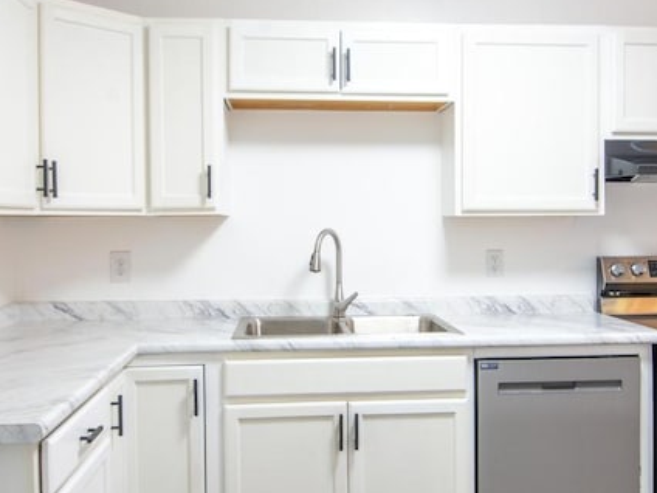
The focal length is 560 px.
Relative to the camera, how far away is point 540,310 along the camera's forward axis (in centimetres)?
250

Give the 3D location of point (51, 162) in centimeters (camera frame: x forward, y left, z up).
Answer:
(203, 99, 30)

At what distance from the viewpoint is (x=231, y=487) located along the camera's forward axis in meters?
1.96

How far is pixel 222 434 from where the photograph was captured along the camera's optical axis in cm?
197

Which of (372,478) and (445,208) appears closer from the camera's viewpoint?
(372,478)

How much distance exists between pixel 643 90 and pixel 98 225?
236 centimetres

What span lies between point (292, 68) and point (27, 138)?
97cm

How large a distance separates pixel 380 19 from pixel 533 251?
4.15 ft

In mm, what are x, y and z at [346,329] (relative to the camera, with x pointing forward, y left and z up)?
(2353, -77, -348)

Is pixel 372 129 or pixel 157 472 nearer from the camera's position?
pixel 157 472

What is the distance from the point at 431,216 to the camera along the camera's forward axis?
2.51m

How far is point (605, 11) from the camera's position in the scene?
2516 mm

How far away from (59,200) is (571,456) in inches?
80.8

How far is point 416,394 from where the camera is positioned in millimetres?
1968

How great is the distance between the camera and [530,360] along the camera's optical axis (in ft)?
6.43

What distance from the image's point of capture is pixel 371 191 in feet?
8.20

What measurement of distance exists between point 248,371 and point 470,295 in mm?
1105

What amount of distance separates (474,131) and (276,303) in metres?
1.12

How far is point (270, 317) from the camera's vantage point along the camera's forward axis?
246 centimetres

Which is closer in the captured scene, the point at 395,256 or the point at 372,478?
the point at 372,478

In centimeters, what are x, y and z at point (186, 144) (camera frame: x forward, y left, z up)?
(217, 55, 39)
